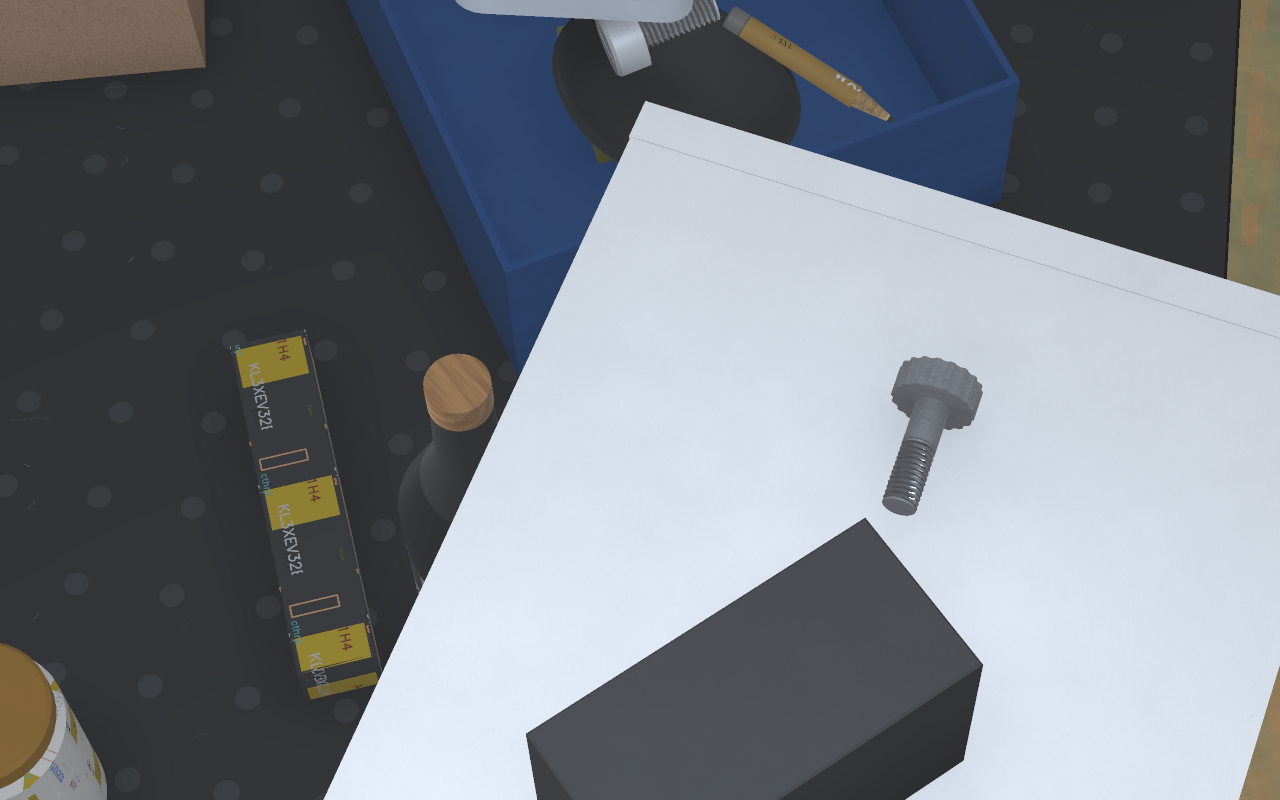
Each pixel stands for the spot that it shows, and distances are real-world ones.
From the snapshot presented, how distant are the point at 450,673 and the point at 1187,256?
0.807 metres

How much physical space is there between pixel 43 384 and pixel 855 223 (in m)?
0.730

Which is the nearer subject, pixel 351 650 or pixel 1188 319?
pixel 1188 319

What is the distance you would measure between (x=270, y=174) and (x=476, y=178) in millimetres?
122

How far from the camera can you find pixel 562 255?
147.7 centimetres

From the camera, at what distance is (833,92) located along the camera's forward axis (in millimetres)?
1598

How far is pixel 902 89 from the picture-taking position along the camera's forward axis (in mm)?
1657

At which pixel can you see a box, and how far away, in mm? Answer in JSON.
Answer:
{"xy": [306, 516], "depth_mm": 1496}

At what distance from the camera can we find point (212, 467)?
1.554 meters

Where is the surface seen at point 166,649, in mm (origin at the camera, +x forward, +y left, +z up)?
(1503, 254, -134)

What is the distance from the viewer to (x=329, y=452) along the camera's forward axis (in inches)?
59.61

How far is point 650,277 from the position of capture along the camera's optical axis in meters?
0.974

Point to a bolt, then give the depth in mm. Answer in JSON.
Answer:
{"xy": [639, 35], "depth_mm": 1573}

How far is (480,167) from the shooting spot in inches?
64.53

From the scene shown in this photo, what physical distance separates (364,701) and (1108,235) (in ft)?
1.649

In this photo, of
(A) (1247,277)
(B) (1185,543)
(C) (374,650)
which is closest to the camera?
(B) (1185,543)

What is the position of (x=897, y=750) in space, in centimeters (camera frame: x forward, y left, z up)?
(83.3, -7.7, -10.4)

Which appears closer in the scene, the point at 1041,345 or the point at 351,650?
the point at 1041,345

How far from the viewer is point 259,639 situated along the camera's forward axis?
150.4 centimetres
